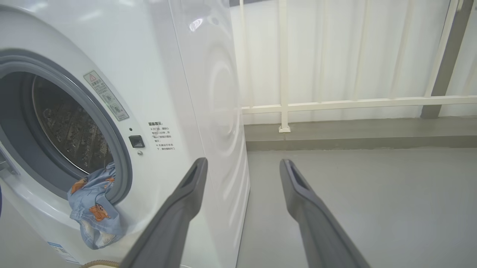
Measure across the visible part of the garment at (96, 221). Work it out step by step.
Actual size ≈ 18.2 cm
Edges: (90, 174), (100, 248)
Apparent size = √((100 - 90)² + (248 - 174)²) = 75 px
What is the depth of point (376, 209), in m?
0.651
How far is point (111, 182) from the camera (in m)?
0.430
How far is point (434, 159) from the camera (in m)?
0.836
